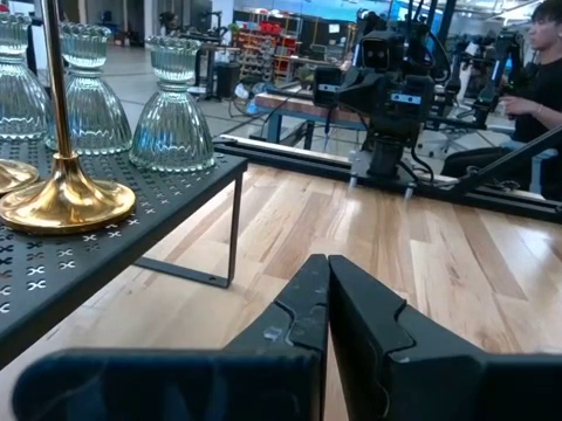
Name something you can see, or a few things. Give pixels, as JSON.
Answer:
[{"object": "person", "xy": [547, 81]}]

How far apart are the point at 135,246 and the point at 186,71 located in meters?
0.151

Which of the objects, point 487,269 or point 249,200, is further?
point 249,200

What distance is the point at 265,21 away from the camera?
3.734 metres

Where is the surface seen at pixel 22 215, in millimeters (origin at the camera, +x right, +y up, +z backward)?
(-125, -3, -187)

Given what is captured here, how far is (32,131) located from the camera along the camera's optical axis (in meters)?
0.316

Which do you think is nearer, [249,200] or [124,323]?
[124,323]

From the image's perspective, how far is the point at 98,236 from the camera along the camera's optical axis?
187mm

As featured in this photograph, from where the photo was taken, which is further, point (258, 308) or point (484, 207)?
point (484, 207)

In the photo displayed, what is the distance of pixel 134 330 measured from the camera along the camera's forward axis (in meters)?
0.318

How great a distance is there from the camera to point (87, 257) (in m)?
0.170

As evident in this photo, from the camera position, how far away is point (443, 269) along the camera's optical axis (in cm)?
47.5

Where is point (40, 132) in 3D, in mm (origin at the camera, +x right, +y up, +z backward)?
(-200, 65, -320)

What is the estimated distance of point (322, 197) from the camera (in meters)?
0.659

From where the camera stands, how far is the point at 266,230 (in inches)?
20.31

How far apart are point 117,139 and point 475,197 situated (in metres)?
0.639

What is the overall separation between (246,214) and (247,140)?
357 mm

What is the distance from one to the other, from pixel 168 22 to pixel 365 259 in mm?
4118
